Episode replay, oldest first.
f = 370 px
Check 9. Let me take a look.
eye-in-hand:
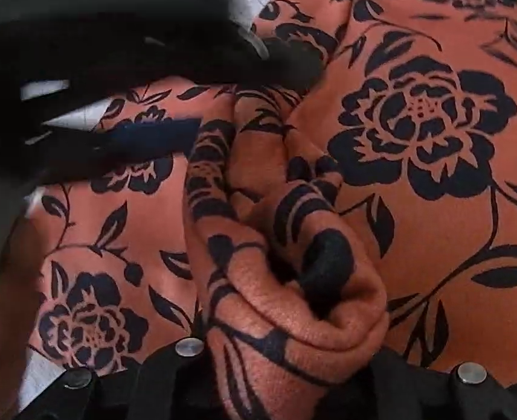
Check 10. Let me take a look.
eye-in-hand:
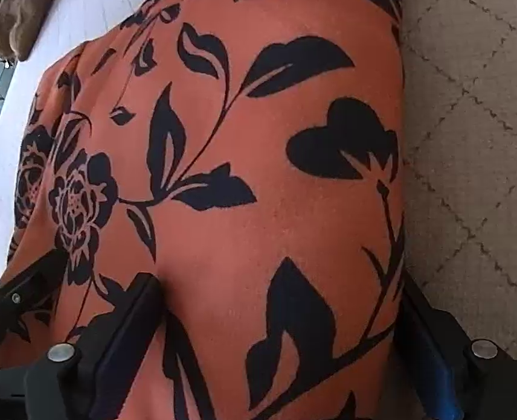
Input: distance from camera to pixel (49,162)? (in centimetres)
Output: roughly 19.2 cm
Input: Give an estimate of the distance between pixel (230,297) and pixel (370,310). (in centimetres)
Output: roughly 3.1 cm
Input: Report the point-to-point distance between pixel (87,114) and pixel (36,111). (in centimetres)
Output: roughly 7.4 cm
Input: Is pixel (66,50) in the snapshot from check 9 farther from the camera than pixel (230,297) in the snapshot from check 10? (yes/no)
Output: no
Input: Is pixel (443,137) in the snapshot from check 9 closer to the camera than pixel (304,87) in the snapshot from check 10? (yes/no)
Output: no
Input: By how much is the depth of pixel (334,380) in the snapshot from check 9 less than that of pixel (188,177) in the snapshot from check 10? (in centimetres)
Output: 3.6 cm
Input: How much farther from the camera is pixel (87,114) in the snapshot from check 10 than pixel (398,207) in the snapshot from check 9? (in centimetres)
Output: 4.6 cm
